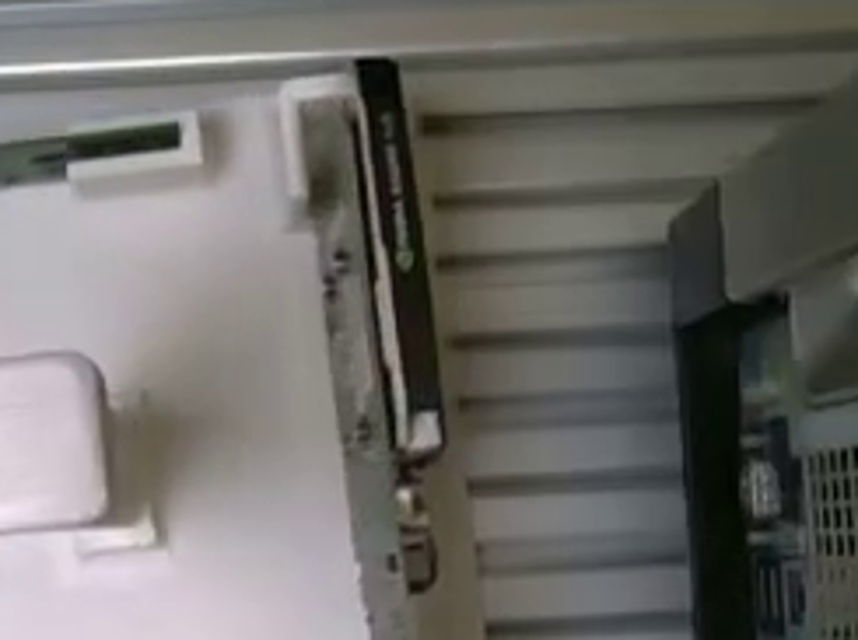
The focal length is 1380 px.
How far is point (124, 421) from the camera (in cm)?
37.2
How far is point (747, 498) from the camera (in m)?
0.353
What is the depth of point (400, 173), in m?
0.306
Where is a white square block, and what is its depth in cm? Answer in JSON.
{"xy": [15, 428], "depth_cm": 23.0}
